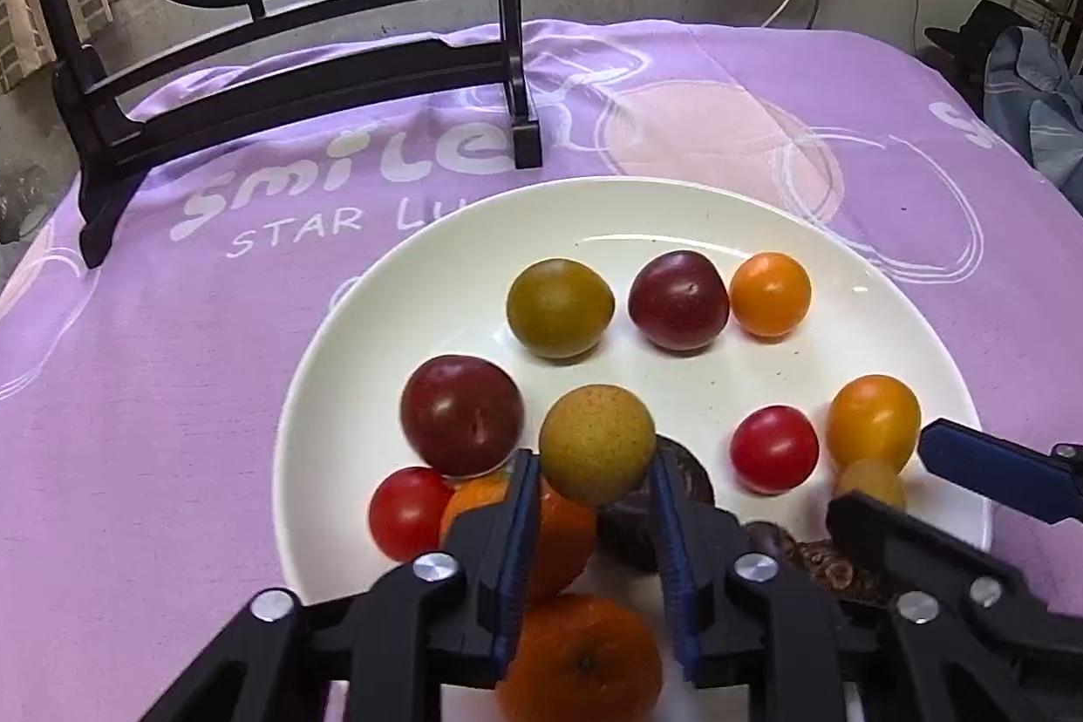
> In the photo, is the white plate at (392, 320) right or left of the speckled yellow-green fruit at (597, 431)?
left
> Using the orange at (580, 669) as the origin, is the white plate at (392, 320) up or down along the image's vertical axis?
up
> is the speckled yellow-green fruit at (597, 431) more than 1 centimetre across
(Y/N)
Y
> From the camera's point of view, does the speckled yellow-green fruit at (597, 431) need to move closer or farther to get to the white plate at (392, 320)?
farther
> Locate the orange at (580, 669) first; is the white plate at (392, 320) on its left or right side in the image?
left
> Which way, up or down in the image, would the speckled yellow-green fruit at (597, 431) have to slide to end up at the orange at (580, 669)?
down
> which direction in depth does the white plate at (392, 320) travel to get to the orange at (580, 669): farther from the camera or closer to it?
closer
